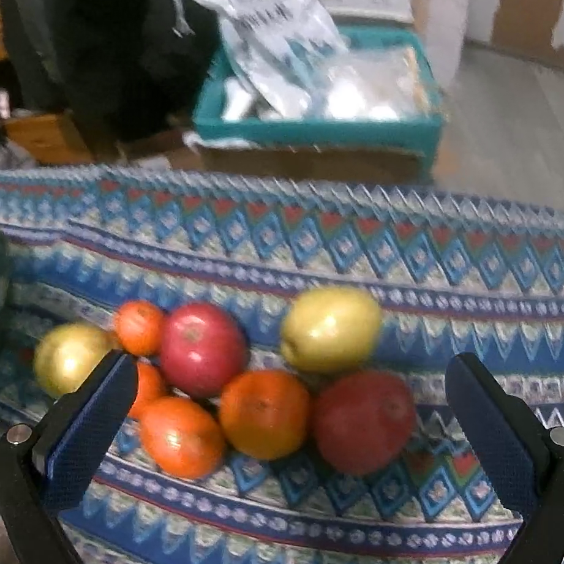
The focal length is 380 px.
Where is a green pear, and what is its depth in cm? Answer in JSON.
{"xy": [330, 328], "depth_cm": 25.9}
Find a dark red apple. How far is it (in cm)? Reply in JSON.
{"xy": [204, 347], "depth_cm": 26.0}
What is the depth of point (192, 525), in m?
0.221
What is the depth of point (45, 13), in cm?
44.6
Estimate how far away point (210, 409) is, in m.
0.271
